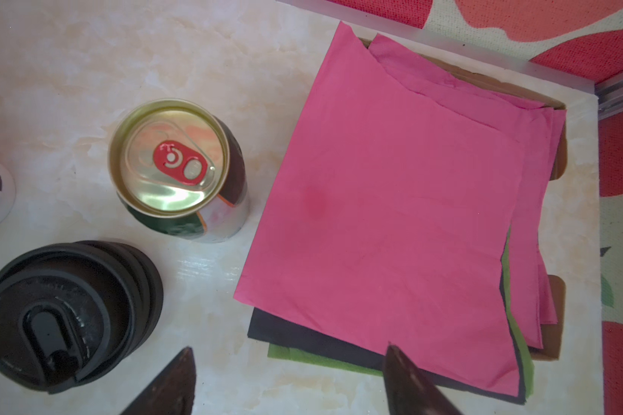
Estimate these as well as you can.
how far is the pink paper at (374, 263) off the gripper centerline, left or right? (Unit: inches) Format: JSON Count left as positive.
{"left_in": -2.5}

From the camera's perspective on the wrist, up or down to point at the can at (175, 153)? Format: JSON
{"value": "up"}

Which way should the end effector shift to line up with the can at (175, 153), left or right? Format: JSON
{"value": "left"}

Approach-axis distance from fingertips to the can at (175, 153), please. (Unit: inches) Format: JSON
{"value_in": 2.3}

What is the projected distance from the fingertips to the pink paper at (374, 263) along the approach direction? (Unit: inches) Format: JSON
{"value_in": 3.4}

